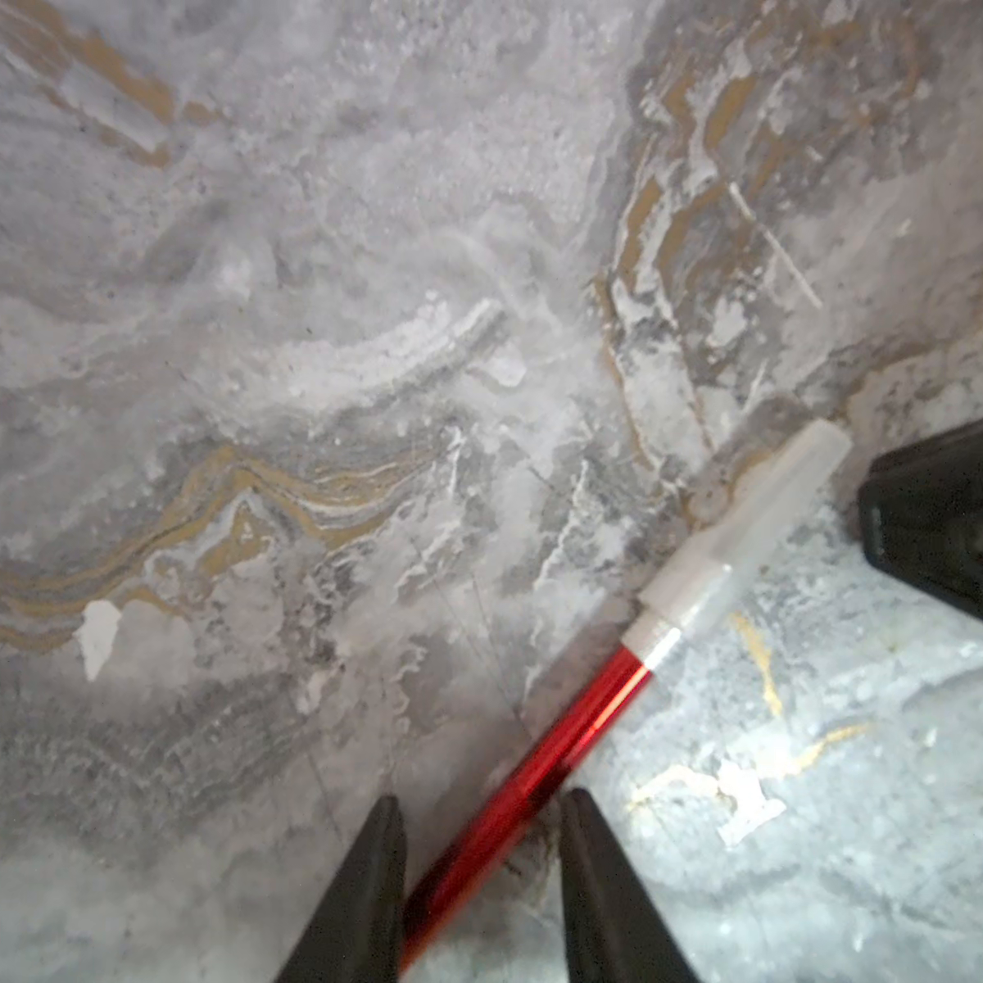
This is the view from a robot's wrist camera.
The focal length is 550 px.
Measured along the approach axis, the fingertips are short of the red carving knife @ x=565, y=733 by 0.6 cm.
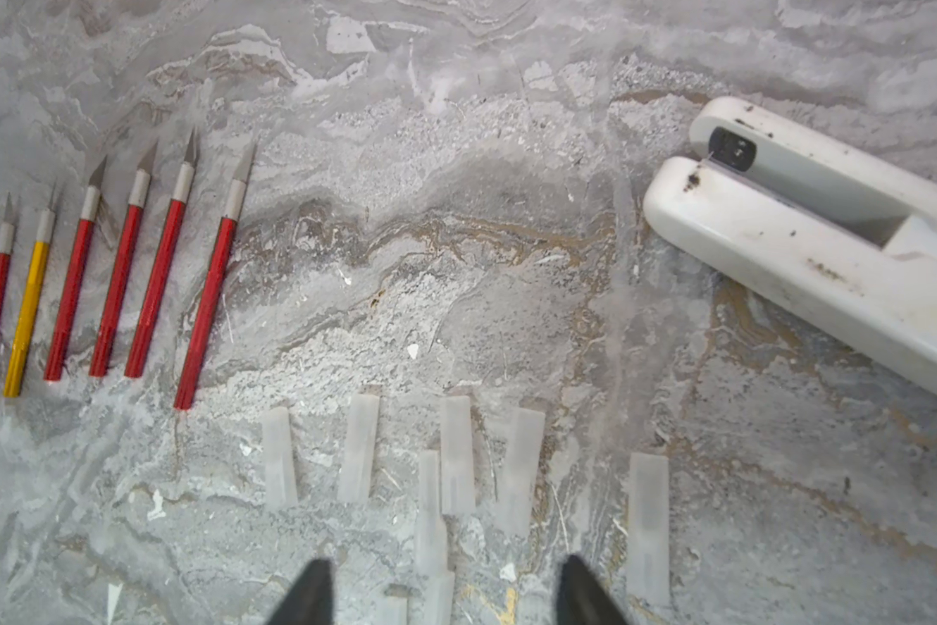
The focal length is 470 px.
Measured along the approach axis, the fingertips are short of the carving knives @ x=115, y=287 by 19.5 cm.
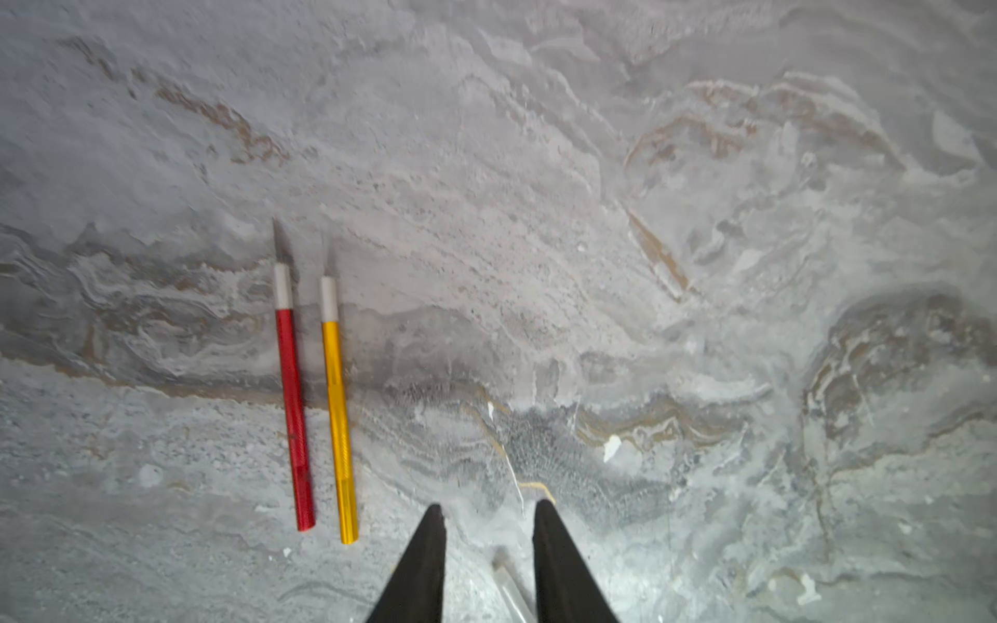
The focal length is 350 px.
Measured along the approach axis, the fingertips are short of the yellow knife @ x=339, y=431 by 5.9 cm.
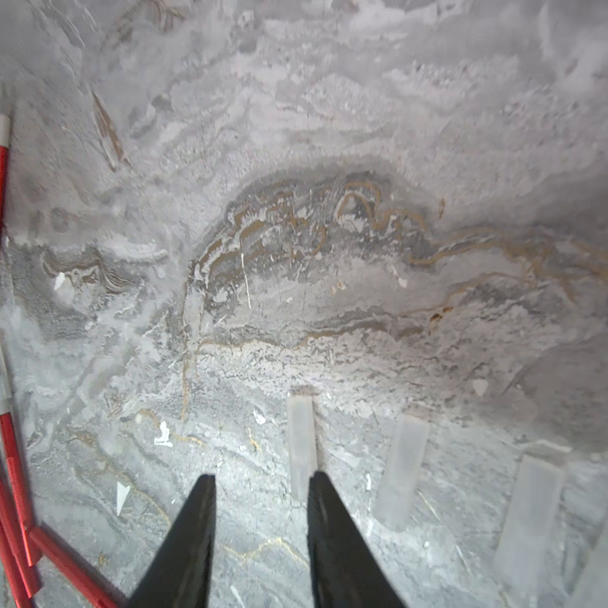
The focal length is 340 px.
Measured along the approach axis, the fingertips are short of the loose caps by 4.6 cm.
